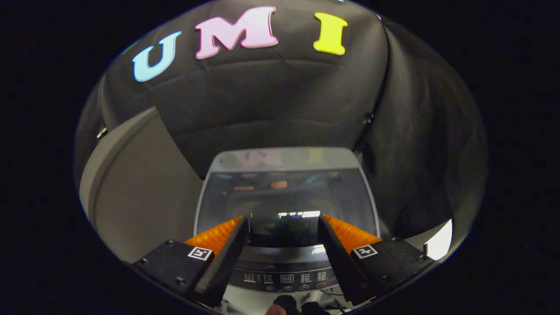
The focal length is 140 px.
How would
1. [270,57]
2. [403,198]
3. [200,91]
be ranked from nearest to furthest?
1. [270,57]
2. [200,91]
3. [403,198]

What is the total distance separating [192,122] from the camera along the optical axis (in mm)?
613

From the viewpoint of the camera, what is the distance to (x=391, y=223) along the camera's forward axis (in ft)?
2.102

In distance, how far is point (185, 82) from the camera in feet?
1.443

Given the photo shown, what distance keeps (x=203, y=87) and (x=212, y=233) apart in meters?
0.676

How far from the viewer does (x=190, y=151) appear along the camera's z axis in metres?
0.749

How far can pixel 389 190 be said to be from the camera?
2.207 feet

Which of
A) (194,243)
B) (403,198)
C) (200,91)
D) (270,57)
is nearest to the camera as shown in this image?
(194,243)

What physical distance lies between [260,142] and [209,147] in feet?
0.992

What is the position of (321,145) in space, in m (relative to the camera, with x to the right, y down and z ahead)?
(0.233, -0.124, 0.837)

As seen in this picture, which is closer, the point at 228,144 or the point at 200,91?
the point at 200,91

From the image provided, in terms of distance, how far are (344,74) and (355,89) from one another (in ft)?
0.369

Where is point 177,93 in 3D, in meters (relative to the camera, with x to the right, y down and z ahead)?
(-0.509, -0.388, 0.468)

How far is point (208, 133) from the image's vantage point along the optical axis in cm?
68.3

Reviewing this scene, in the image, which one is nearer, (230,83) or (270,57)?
(270,57)

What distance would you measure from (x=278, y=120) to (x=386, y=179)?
0.732 meters

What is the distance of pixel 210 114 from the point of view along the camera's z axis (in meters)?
0.602

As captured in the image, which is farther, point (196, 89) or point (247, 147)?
point (247, 147)

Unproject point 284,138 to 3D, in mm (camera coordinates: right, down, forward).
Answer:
(6, -153, 772)

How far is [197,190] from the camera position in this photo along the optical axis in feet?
0.990

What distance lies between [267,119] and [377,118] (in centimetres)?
62.1

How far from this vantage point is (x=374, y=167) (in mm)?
772

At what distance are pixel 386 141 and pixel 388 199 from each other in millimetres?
404
